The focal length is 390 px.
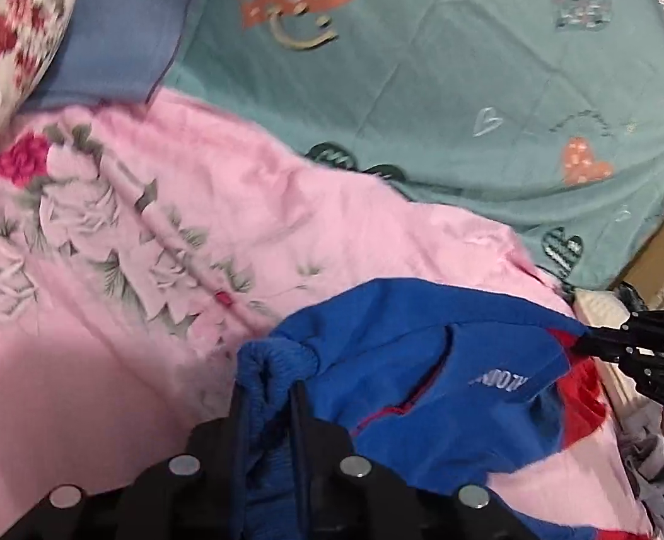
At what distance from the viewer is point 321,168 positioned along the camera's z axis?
15.95 inches

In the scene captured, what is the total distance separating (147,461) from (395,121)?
485 mm

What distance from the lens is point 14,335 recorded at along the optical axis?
0.499ft

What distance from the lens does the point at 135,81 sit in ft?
0.969

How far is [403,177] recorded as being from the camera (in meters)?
0.530

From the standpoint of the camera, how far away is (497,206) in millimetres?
635

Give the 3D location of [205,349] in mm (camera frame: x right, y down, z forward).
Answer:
(-75, 47, 221)

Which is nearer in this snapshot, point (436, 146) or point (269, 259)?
point (269, 259)

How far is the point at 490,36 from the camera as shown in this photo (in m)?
0.430

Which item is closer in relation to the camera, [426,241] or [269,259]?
[269,259]

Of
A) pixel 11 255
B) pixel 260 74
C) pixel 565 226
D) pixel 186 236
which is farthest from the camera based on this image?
pixel 565 226

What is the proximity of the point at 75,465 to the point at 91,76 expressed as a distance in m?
0.334

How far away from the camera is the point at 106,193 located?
252mm

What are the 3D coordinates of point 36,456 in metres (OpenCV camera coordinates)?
(-0.131, 0.085, 0.124)

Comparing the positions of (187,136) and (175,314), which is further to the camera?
(187,136)

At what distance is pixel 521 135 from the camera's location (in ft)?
1.792

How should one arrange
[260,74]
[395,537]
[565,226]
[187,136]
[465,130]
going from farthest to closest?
[565,226], [465,130], [260,74], [187,136], [395,537]

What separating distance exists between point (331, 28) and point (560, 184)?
48.0 centimetres

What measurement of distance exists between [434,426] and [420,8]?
17.73 inches

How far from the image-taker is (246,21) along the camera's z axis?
38.4cm

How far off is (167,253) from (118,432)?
0.437ft

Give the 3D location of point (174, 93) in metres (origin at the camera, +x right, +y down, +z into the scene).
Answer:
(-0.154, -0.186, 0.348)

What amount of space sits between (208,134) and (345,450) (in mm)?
348
